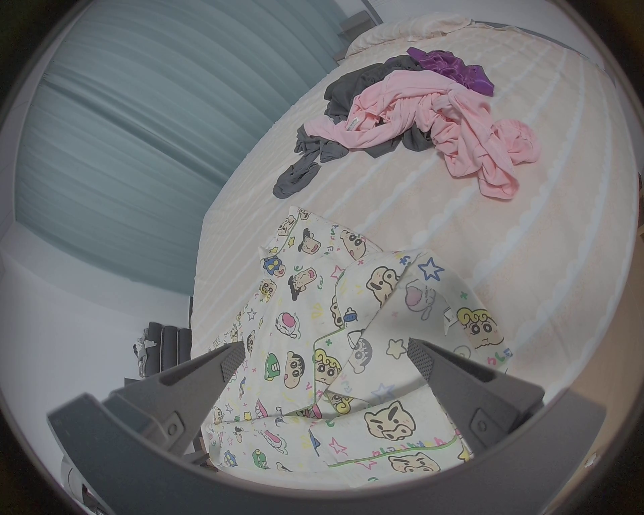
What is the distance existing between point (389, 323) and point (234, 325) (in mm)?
342

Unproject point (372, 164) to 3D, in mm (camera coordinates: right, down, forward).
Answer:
(93, -169, 284)

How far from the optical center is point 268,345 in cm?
27.6

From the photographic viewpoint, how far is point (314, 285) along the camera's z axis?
26.1 cm

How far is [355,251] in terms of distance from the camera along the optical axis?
22.7 cm

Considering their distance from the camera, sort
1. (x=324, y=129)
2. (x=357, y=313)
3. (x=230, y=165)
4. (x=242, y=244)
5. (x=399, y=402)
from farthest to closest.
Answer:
(x=230, y=165) > (x=242, y=244) > (x=324, y=129) > (x=357, y=313) > (x=399, y=402)

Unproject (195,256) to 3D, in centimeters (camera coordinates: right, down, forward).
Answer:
(-139.7, -1.8, 165.9)

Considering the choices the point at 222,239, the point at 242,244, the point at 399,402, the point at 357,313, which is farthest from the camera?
the point at 222,239

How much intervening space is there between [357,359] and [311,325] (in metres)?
0.082

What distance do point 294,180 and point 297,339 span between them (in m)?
0.336

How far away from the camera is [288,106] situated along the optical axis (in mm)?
1078

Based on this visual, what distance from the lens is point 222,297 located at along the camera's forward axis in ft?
1.533

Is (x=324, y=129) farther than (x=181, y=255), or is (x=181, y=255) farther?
(x=181, y=255)

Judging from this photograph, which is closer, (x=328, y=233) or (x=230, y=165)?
(x=328, y=233)

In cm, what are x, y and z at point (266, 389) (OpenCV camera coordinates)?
(-9.3, 22.2, 24.2)

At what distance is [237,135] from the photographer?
1.088 metres

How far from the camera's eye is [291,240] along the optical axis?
0.342m

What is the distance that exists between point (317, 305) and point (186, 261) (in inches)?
80.75

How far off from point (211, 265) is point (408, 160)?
0.730 metres

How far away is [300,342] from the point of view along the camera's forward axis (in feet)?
0.793

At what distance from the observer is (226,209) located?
0.763 metres

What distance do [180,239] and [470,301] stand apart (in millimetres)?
2069

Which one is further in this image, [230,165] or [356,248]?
[230,165]
